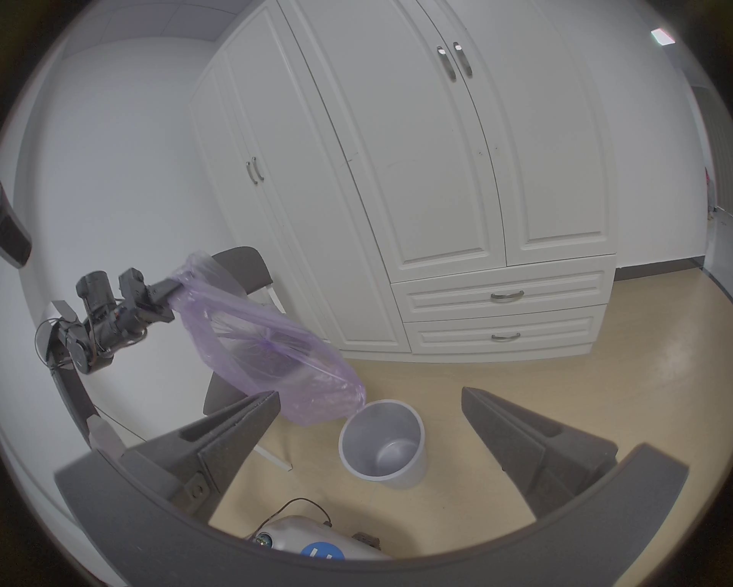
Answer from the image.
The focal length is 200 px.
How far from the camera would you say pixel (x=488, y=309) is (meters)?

0.623 meters.

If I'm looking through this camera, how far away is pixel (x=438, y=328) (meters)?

0.747 meters.

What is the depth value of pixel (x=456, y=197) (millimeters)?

493 millimeters.

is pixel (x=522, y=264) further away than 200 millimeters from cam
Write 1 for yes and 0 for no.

1

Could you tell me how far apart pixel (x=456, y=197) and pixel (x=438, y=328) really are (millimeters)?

479 millimeters.

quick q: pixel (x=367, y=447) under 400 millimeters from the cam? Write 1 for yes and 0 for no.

0

